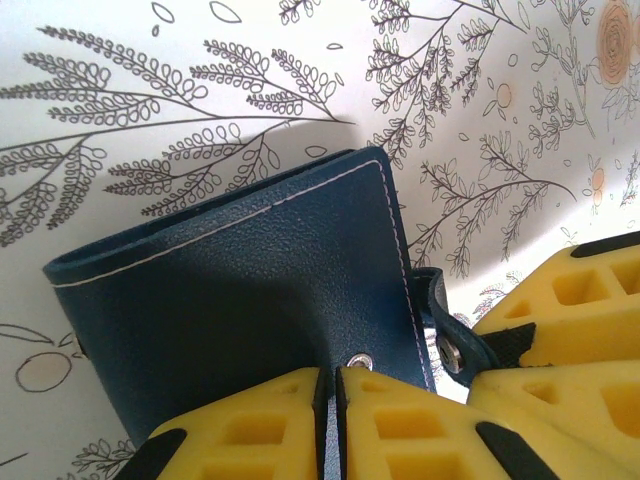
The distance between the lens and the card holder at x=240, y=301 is 0.078 m.
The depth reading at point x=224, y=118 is 0.087 m.
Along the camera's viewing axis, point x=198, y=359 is 0.075 m out.
